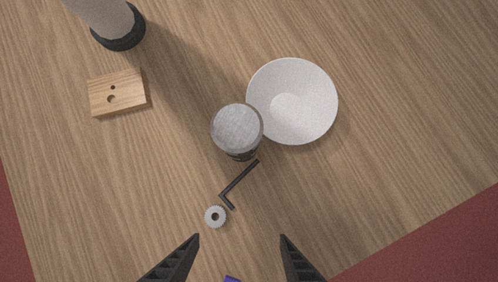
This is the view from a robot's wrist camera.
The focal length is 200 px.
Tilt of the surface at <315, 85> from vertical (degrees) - 44 degrees
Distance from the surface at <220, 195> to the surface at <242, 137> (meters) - 0.15 meters
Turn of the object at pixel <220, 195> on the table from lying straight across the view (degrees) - 43 degrees
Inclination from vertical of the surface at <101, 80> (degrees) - 90 degrees
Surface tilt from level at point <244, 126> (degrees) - 0 degrees
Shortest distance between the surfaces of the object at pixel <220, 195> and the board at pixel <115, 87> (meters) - 0.19 meters
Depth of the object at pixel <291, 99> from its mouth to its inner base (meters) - 0.04 meters
